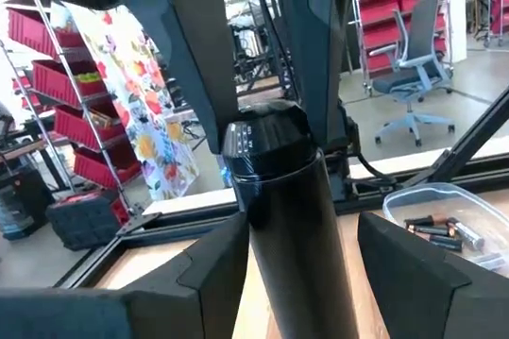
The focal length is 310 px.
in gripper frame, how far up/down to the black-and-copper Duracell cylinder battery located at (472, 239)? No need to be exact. Move 5 inches down.
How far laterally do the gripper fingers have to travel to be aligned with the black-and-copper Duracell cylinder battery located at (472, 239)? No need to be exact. I'd say 7 inches right.
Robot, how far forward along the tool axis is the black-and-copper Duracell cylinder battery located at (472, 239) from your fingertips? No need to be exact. 7 inches or so.
